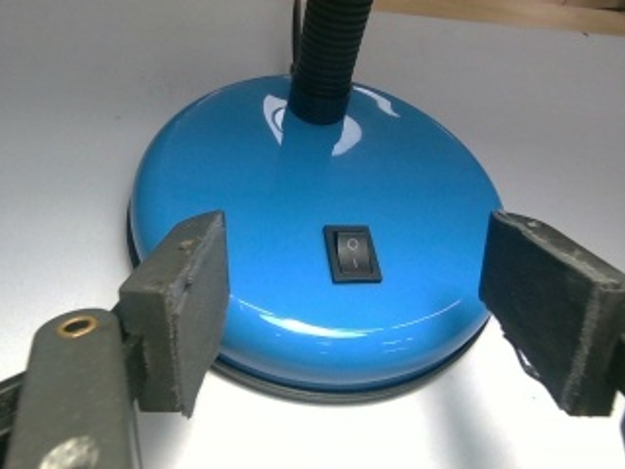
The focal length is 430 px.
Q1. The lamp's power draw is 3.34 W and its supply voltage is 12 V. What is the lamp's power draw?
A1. 3.34 W

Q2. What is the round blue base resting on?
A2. a pale grey surface

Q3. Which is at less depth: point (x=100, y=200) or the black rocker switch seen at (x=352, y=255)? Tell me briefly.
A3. Going with the black rocker switch seen at (x=352, y=255).

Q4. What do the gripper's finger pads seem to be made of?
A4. They seem to be made of dark foam or rubber.

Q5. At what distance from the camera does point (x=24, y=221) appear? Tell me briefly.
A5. Somewhere near 150 millimetres.

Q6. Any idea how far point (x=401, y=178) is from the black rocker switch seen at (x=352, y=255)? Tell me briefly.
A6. Somewhere around 43 millimetres.

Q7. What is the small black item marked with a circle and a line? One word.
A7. Switch

